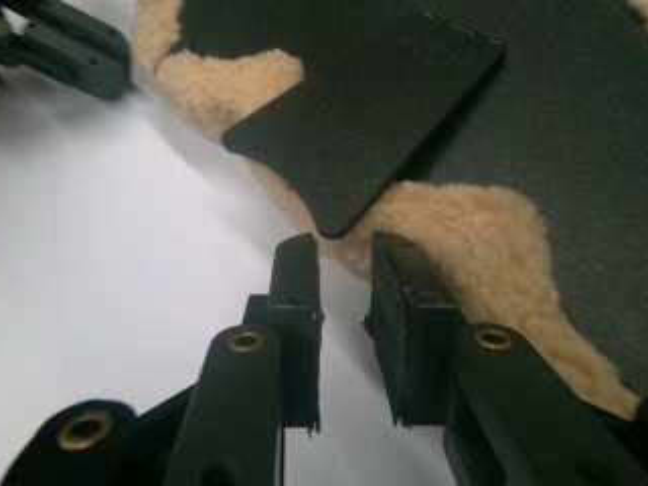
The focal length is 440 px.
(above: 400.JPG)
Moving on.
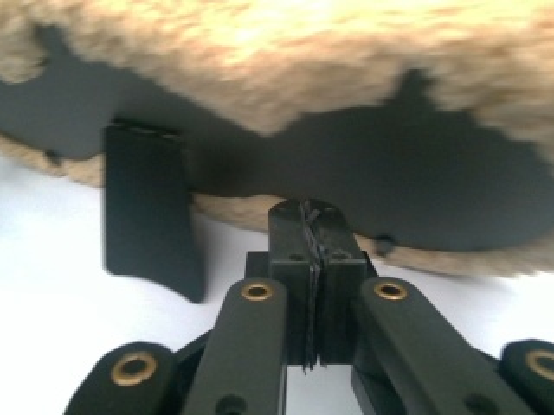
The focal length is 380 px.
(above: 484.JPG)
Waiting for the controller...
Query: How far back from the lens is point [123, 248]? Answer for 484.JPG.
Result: 0.167 m
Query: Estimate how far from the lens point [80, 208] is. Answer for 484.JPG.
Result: 0.199 m
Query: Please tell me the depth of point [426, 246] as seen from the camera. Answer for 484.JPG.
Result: 0.157 m
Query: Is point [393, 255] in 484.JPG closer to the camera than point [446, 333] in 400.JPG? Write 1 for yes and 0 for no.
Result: 0
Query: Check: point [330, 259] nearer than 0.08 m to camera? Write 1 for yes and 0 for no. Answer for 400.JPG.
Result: 0
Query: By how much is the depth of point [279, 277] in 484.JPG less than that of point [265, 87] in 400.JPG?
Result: 0.052 m
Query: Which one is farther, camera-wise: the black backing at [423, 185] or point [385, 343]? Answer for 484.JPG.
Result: the black backing at [423, 185]
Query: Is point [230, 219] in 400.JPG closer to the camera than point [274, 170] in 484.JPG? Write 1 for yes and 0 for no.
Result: 0
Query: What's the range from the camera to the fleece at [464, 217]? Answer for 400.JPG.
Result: 0.098 m
